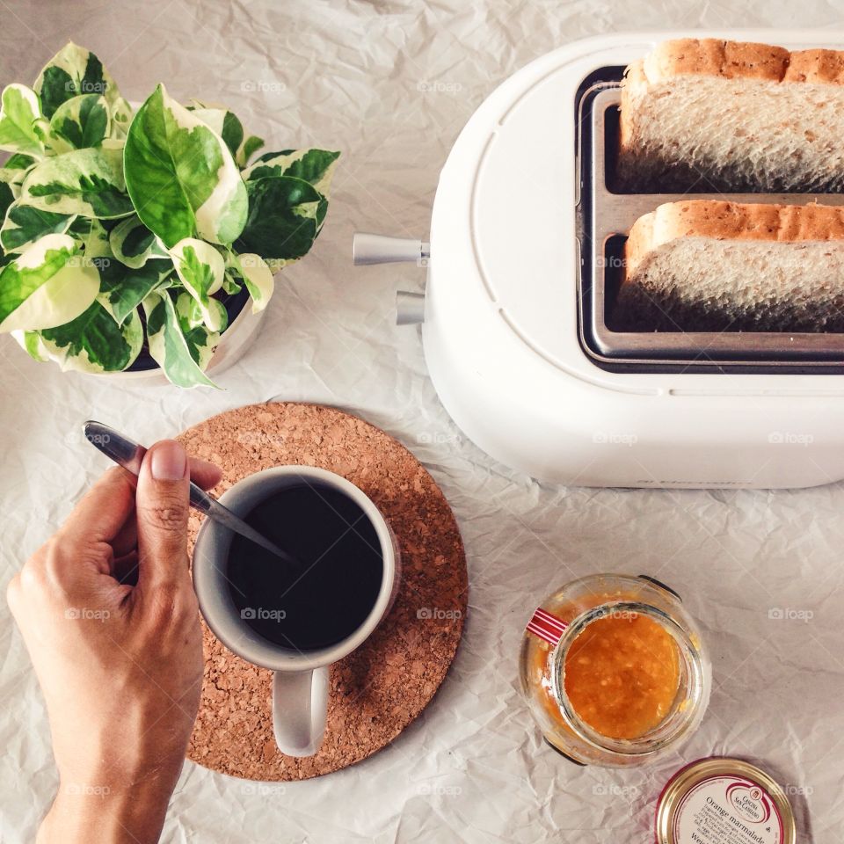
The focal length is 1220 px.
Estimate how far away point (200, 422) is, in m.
0.623
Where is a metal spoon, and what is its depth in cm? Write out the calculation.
Position in the image: (197, 495)
Opposite edges: (84, 425), (297, 563)
Apparent span = sqrt((297 - 84)**2 + (563 - 425)**2) = 254 px
Actual span ~ 10.5 cm
Distance from the camera = focal length * actual span / apparent span = 1220 * 10.5 / 254 = 50.4 cm
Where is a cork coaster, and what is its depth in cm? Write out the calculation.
Position in the image: (397, 638)
Opposite edges: (318, 775), (347, 414)
Apparent span = sqrt((347 - 318)**2 + (775 - 414)**2) = 362 px
Actual span ~ 17.7 cm
Distance from the camera = focal length * actual span / apparent span = 1220 * 17.7 / 362 = 59.7 cm
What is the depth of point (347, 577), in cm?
55.9
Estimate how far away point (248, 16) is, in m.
0.646
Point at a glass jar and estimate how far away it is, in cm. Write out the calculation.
Position in the image: (560, 643)
Opposite edges: (571, 583), (653, 757)
Apparent span = sqrt((653 - 571)**2 + (757 - 583)**2) = 192 px
Actual span ~ 8.6 cm
Distance from the camera = focal length * actual span / apparent span = 1220 * 8.6 / 192 = 54.6 cm
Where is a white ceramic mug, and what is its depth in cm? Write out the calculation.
Position in the image: (265, 653)
Opposite edges: (272, 469), (301, 753)
Apparent span = sqrt((301 - 272)**2 + (753 - 469)**2) = 285 px
Actual span ~ 12.2 cm
Distance from the camera = focal length * actual span / apparent span = 1220 * 12.2 / 285 = 52.2 cm
